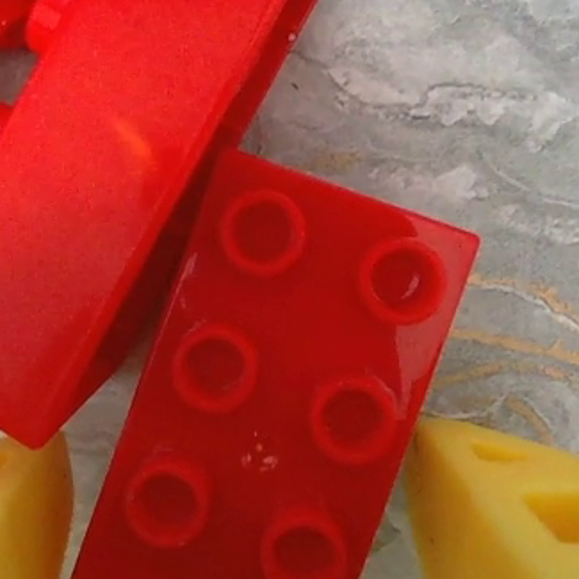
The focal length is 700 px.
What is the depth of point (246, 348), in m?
0.075
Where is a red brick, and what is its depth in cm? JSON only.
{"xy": [282, 391], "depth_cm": 7.6}
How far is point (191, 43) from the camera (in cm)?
6.8
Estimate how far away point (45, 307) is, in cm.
6.8
